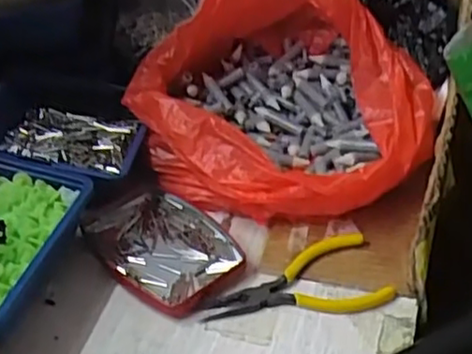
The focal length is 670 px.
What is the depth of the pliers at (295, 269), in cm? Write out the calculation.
Edge pixels: (205, 322), (390, 286)
Physical size across the view ≈ 12.6 cm
Apparent size = √((390 − 205)² + (322 − 286)²) = 188 px
Distance from the camera = focal length × physical size ÷ apparent size = 670 × 12.6 ÷ 188 = 44.9 cm
